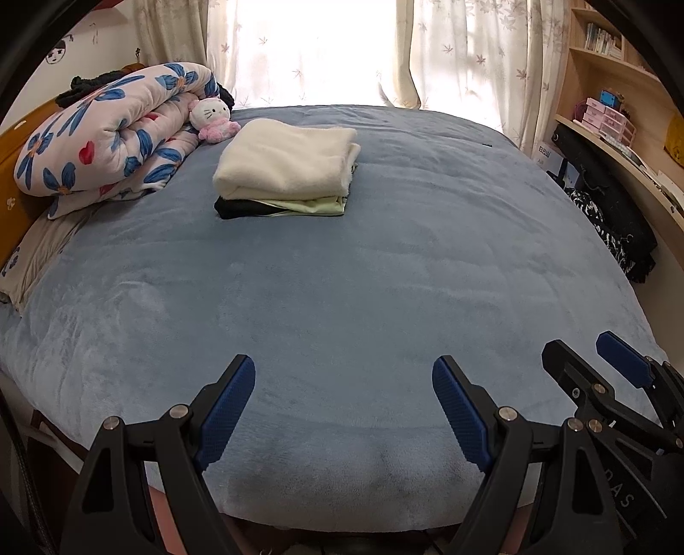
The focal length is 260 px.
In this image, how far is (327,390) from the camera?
271 millimetres

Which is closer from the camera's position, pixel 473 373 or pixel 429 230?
pixel 473 373

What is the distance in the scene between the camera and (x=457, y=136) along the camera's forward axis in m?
0.84

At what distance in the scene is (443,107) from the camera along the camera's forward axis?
1084 mm

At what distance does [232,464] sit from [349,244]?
14.15 inches

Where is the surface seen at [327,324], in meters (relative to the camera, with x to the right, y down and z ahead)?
(-0.016, 0.043, 0.330)

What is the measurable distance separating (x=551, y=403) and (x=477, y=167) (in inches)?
27.68

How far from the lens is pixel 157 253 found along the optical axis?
1.365ft

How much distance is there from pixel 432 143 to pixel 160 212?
0.85 meters

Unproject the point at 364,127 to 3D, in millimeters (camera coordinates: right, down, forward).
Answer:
(86, -595, 826)

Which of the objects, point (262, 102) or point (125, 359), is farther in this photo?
point (262, 102)

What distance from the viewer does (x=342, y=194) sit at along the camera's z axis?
48.1 centimetres

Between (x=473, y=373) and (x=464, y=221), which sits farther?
(x=464, y=221)

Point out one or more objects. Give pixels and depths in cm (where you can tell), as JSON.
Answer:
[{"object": "rolled floral quilt", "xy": [107, 132]}, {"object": "Hello Kitty plush", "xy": [213, 117], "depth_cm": 70.7}, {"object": "blue bed cover", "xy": [342, 299], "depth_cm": 35.6}]

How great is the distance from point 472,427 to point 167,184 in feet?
2.78

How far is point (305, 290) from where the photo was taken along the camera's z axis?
0.36 m

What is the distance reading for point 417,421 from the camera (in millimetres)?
246

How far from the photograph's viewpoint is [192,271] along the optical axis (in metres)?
0.39
